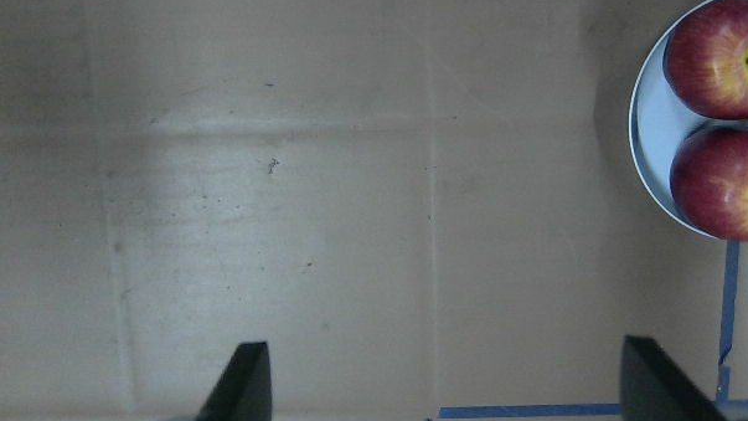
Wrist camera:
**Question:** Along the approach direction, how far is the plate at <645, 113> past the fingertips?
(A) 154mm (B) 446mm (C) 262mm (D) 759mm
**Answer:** C

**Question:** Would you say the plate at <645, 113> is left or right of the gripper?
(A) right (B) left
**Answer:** A

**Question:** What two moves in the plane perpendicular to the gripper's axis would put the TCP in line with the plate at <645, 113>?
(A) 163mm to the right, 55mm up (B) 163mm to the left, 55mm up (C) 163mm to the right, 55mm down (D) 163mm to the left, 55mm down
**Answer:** A

